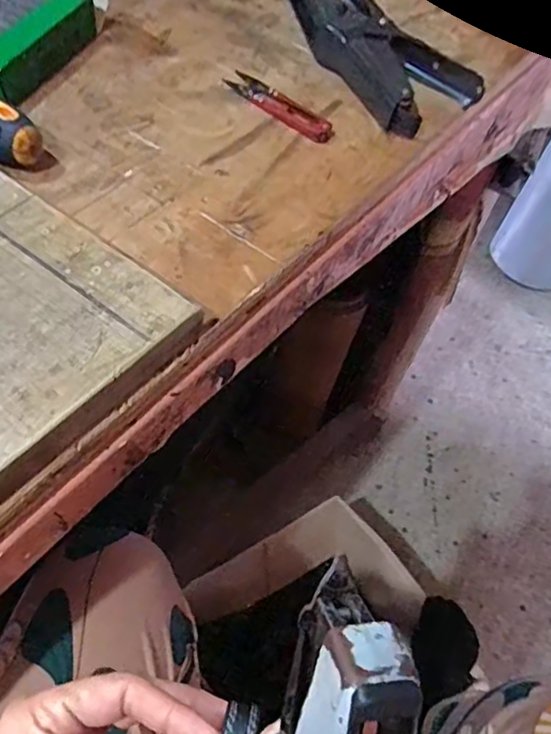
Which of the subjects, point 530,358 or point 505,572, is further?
point 530,358

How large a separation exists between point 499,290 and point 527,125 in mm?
1012

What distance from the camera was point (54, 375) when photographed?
276 millimetres

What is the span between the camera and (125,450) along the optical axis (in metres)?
0.32

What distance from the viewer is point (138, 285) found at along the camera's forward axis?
1.035 feet

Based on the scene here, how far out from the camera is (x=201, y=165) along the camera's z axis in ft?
1.39

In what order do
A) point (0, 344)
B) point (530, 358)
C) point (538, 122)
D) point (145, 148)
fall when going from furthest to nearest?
1. point (530, 358)
2. point (538, 122)
3. point (145, 148)
4. point (0, 344)

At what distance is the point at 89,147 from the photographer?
0.42m

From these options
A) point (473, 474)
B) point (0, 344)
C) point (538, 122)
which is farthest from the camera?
point (473, 474)

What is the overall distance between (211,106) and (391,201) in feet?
0.51

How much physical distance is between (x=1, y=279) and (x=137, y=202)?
0.380 feet

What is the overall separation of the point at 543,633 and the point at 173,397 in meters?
1.02

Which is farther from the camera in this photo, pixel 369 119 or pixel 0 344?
pixel 369 119

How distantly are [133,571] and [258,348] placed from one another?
189 mm

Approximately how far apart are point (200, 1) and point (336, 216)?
0.30 metres

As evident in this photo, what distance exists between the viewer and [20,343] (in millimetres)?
284

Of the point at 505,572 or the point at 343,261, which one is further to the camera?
the point at 505,572

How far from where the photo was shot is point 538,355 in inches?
58.51

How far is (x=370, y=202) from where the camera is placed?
1.418 ft

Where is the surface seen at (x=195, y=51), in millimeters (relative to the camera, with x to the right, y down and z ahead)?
(-67, -257, 513)

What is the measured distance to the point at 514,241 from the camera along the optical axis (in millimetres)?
1607

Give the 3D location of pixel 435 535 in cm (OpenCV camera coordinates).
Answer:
(30.9, 33.0, 114.5)

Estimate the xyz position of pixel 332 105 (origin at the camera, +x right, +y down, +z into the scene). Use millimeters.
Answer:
(42, -200, 485)
